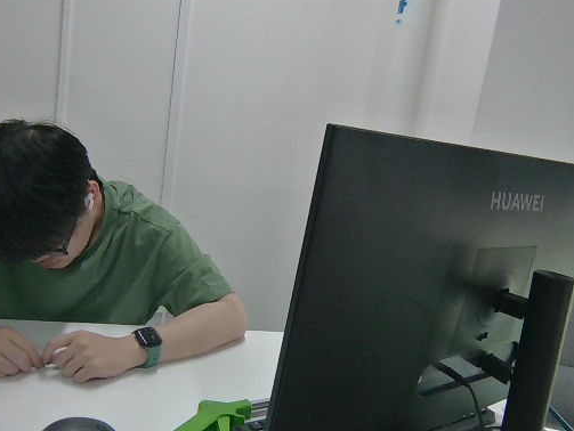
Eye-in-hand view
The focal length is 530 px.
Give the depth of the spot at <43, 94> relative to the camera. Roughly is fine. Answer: 2.04 metres
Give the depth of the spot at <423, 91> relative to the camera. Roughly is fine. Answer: 2.02 metres
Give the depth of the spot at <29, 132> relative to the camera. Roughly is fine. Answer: 0.78 metres
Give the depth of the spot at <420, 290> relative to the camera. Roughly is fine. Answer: 0.50 metres
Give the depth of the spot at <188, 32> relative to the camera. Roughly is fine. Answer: 2.11 metres
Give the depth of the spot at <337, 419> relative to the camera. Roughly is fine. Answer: 0.49 metres
